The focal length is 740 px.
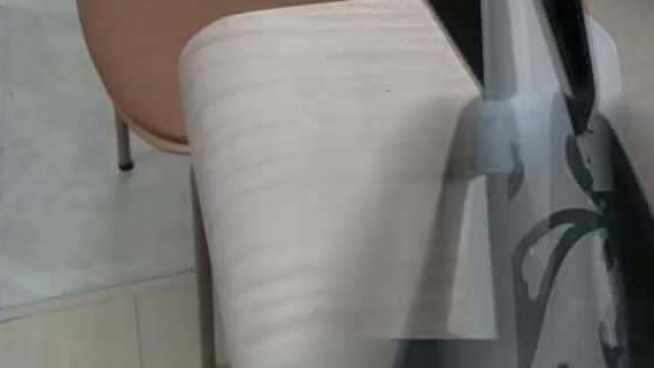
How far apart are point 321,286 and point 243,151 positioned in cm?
8.0

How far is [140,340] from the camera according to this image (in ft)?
3.657

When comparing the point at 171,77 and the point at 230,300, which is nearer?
the point at 230,300

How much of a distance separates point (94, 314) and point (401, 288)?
3.040 feet

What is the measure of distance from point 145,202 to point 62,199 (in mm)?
127

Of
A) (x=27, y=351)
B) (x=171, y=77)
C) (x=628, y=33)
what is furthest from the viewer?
(x=27, y=351)

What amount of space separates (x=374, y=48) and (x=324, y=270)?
0.128 metres

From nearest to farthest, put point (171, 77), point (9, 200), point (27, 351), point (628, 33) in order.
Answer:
point (628, 33) < point (171, 77) < point (27, 351) < point (9, 200)

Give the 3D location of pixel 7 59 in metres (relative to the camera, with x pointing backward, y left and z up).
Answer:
(-1.468, 0.571, 0.232)

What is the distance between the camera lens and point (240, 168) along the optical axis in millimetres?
341

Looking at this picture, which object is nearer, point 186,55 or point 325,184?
point 325,184

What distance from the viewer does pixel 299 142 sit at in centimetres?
34.4

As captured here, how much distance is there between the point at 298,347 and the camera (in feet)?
0.935

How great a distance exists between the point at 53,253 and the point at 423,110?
975mm

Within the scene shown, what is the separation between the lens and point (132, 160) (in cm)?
131.5

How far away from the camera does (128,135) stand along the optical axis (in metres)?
1.305

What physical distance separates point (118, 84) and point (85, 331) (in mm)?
480

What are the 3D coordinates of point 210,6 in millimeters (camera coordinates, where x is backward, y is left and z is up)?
(-831, 121, 194)

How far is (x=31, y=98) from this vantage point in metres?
1.405

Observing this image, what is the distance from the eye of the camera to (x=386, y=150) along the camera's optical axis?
0.341 m

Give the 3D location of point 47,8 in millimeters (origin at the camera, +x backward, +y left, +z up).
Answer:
(-1554, 535, 347)

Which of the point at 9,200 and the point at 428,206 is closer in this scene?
the point at 428,206

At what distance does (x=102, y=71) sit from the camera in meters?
0.795
